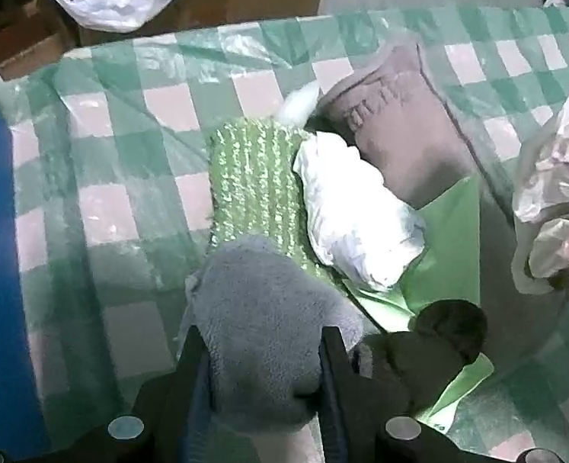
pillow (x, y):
Not in frame.
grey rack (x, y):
No grey rack in this image.
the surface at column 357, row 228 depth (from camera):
8.6 inches.
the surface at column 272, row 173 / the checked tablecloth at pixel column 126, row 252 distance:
3.7 inches.
